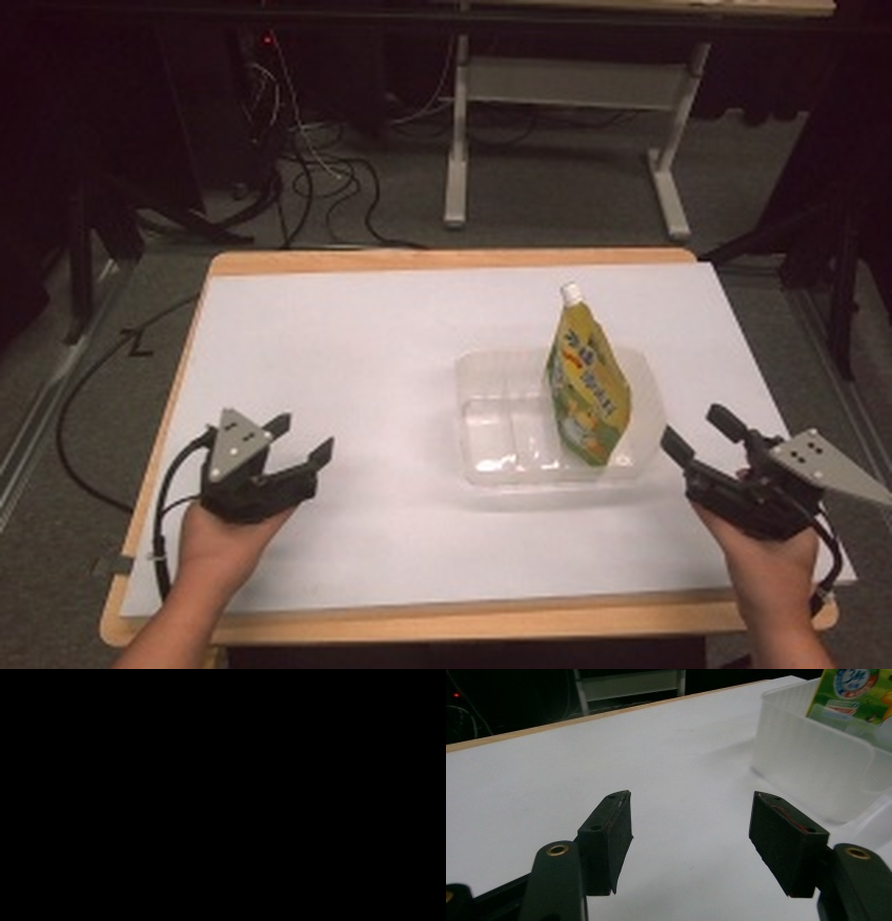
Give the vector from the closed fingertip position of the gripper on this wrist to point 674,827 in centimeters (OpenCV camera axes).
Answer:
(-0.4, 2.5, 11.1)

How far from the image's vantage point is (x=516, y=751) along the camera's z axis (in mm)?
321

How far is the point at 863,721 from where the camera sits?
0.27m

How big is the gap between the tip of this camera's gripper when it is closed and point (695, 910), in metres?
0.10

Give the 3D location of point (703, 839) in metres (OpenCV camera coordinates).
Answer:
(0.033, 0.042, 0.216)

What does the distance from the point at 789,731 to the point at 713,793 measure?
9.9 centimetres

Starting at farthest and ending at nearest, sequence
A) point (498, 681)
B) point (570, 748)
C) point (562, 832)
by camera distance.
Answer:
point (498, 681)
point (570, 748)
point (562, 832)

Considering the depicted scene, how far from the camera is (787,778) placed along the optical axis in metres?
0.25

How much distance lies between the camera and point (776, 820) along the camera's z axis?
83 millimetres

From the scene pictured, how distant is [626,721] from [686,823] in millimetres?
241

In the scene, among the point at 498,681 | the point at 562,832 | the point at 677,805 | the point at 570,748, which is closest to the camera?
the point at 562,832

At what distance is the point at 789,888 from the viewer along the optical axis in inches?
2.98

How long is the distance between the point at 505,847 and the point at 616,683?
1.61m

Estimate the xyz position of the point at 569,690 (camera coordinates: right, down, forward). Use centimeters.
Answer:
(-66.0, -69.6, 150.4)

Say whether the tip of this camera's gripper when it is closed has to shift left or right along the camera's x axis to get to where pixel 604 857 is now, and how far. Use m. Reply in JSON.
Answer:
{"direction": "left", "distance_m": 0.030}

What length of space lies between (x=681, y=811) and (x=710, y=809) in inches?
1.26

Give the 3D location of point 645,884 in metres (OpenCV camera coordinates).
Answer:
(-0.019, 0.072, 0.183)

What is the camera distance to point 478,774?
0.28 m

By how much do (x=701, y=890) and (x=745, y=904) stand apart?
0.04m

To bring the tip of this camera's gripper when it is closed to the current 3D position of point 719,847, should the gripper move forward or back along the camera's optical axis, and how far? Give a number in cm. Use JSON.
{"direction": "forward", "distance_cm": 9.7}

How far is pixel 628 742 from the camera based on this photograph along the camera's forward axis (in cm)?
34.3

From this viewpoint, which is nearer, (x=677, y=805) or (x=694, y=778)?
(x=677, y=805)

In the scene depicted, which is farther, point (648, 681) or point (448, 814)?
point (648, 681)

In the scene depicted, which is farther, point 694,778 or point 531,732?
point 531,732

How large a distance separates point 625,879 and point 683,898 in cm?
4.9

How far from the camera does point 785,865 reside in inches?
3.09

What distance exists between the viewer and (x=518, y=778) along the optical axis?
27.6 cm
